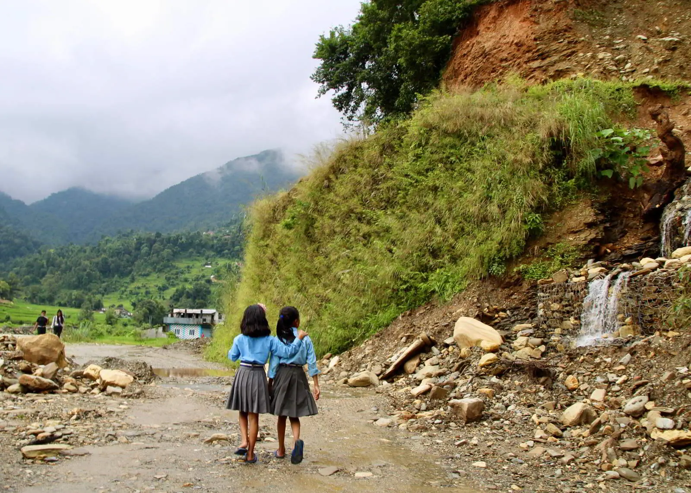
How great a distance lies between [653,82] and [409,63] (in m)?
6.39

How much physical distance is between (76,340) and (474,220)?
1033 inches

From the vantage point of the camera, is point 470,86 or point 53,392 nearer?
point 53,392

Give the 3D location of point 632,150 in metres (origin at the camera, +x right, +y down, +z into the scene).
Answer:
(5.87, -1.96, 10.65)

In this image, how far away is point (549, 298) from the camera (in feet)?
28.2

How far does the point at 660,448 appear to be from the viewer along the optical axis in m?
4.33

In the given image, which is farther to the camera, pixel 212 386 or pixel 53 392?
pixel 212 386

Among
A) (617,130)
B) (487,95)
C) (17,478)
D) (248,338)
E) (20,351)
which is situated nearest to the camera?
(17,478)

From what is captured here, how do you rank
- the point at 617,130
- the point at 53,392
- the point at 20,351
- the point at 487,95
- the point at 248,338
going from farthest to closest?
the point at 487,95
the point at 617,130
the point at 20,351
the point at 53,392
the point at 248,338

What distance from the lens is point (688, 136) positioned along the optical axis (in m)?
11.1

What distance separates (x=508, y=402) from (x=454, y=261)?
14.4ft

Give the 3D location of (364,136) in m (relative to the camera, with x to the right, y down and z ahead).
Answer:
(0.55, -3.16, 15.02)

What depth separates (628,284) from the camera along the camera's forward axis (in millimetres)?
7367

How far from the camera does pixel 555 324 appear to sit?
8273mm

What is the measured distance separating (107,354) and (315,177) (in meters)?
10.7

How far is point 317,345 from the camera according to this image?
11.9 meters

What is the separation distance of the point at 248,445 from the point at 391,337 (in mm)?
6017

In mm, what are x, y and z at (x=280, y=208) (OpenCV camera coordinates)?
(-2168, -1253, 17375)

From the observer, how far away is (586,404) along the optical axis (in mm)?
5605

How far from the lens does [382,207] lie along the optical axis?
13.0 meters

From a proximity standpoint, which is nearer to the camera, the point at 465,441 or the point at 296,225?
the point at 465,441

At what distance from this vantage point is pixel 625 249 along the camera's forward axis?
9234 millimetres

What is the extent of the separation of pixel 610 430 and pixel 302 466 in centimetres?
287
